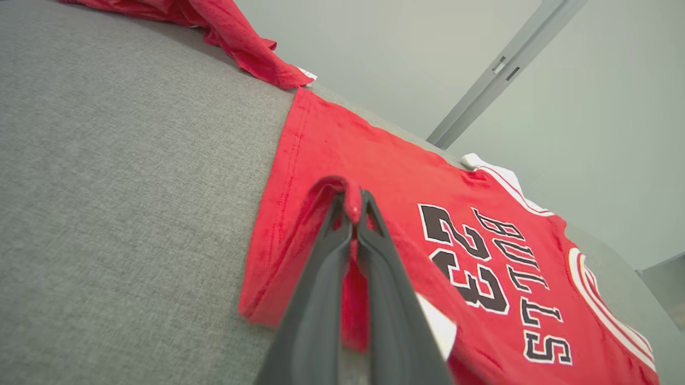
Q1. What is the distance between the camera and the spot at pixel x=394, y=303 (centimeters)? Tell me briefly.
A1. About 6 cm.

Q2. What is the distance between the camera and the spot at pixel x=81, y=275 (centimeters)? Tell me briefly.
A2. About 11 cm.

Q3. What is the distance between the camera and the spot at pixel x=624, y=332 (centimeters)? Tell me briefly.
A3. About 27 cm.

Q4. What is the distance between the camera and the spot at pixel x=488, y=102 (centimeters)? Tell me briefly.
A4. About 64 cm.

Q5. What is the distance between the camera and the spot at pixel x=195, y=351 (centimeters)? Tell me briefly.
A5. About 12 cm.

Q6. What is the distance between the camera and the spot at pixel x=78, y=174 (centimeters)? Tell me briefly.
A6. About 14 cm.

